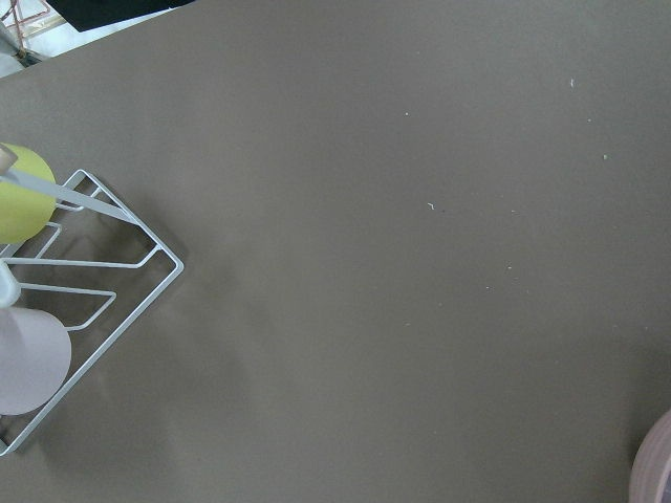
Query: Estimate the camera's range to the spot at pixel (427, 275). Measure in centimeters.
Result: 41.9 cm
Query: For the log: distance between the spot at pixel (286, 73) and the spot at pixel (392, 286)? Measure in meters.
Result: 0.217 m
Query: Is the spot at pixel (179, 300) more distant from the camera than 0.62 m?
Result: Nope
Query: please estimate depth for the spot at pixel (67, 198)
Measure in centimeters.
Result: 33.5 cm
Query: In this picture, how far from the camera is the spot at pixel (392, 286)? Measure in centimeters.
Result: 42.0 cm
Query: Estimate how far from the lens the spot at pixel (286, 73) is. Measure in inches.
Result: 17.6 in
